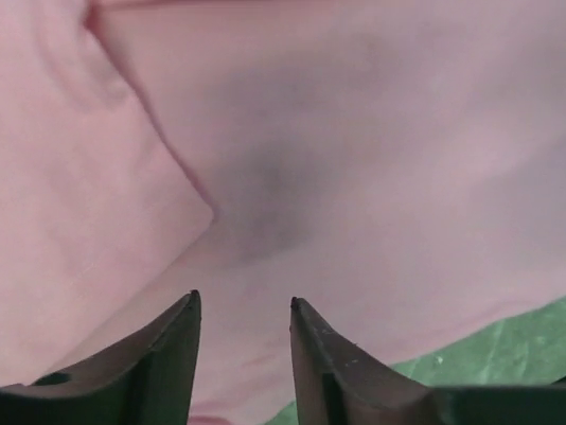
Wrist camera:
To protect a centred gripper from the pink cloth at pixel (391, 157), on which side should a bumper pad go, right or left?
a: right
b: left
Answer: a
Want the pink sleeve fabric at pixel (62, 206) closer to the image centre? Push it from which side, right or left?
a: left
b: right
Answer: a
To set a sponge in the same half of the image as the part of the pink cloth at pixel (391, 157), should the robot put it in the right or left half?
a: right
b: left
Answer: a
